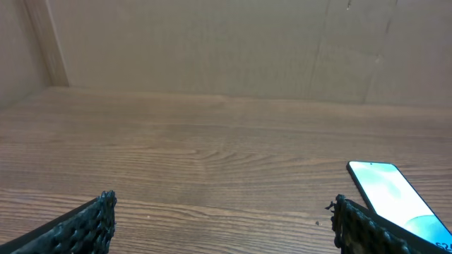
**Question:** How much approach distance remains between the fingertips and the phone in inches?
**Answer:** 6.5

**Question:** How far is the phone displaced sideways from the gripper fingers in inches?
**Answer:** 8.8 right

